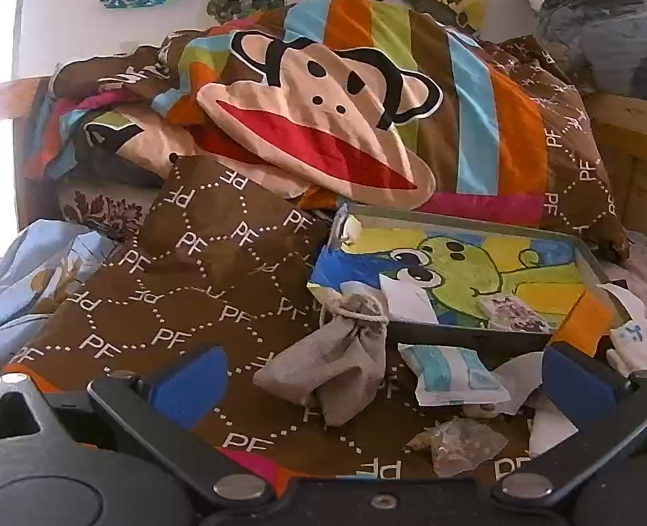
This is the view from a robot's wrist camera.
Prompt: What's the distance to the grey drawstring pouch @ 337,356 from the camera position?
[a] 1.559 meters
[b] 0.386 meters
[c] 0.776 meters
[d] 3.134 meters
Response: b

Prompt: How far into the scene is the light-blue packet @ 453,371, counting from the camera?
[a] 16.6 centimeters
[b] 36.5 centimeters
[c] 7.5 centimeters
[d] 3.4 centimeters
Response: b

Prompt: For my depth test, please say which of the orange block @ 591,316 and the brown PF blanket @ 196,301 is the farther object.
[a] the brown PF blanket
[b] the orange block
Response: a

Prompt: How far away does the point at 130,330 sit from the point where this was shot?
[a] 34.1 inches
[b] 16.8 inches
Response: b

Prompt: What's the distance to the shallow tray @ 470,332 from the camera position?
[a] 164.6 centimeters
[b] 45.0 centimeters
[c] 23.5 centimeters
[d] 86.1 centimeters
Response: b

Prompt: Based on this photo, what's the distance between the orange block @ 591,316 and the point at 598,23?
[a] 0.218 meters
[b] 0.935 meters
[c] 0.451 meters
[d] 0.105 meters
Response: b

